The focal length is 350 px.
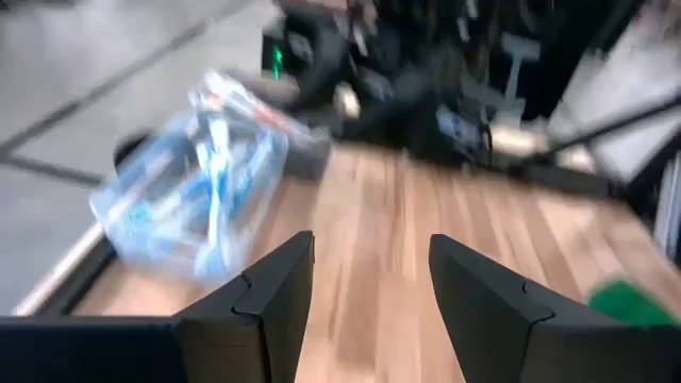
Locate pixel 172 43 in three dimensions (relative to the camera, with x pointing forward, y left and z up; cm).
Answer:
(291.2, 144.6, 128.9)

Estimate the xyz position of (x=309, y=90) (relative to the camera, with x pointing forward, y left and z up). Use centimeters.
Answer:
(23.2, 2.2, 6.9)

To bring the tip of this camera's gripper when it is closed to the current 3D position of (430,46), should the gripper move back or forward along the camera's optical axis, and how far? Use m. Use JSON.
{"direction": "forward", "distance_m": 0.139}

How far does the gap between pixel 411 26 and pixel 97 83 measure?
263.9 centimetres

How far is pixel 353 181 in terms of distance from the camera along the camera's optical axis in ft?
1.713

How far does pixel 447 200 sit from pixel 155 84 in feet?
8.025

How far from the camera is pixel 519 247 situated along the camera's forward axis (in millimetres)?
479

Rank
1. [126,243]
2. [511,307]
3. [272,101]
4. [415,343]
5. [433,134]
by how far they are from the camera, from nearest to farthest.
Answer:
[511,307] → [433,134] → [126,243] → [415,343] → [272,101]

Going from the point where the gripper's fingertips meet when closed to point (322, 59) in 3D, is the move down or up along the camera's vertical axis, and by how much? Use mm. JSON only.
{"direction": "up", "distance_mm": 115}

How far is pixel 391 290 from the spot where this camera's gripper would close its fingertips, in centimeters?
29.3

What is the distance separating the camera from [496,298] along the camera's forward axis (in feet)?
0.223

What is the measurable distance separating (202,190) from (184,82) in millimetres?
2425

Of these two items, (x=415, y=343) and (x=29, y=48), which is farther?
(x=29, y=48)

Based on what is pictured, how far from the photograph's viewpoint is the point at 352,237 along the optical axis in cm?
43.4

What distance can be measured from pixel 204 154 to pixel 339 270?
0.724ft

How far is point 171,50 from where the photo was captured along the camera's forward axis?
279.5 cm

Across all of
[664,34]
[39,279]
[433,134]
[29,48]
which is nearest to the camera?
[433,134]

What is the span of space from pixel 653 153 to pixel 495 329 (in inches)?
27.62

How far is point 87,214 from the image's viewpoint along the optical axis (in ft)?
4.695

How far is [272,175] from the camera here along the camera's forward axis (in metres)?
0.420

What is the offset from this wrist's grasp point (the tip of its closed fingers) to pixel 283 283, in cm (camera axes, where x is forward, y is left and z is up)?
(-3.8, 2.2, 0.0)

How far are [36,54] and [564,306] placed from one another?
3270 mm

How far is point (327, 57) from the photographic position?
245 millimetres

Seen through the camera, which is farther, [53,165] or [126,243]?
[53,165]

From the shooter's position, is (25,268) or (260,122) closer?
(260,122)

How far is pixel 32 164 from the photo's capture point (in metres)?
1.584

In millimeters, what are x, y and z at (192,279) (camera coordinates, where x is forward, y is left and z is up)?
(343, 150, -85)
